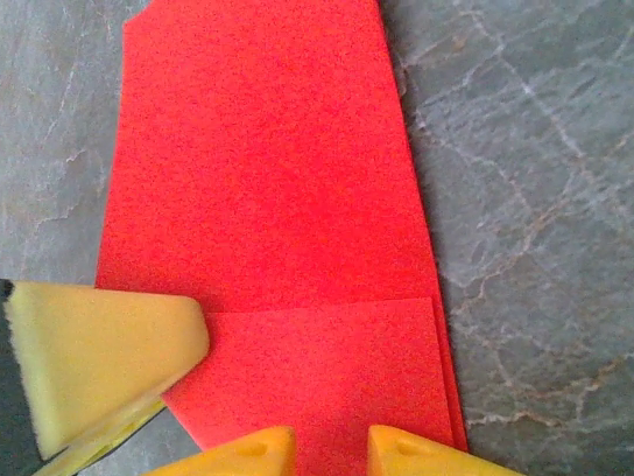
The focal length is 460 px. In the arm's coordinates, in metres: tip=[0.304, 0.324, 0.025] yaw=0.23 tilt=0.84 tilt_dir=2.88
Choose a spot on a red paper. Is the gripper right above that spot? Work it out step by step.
Red paper: pixel (365, 368)
Where the gripper would land: (345, 442)
Offset right in the image ≈ 0.004 m
Offset up in the image ≈ 0.017 m
Image right, in the arm's axes = (cos(yaw), sin(yaw)) = (cos(0.23), sin(0.23)) = (0.974, 0.228)
Image up, in the arm's axes = (-sin(yaw), cos(yaw)) = (-0.228, 0.974)
Move = offset right × image right + offset up × image up = 0.004 × (0.974, 0.228) + 0.017 × (-0.228, 0.974) = (0.000, 0.017) m
Target = tip + move = (0.304, 0.324) + (0.000, 0.017) = (0.304, 0.341) m
Distance to move = √(0.000² + 0.017²) = 0.017 m
Lined up (within 0.02 m)? 0.017 < 0.02, so yes
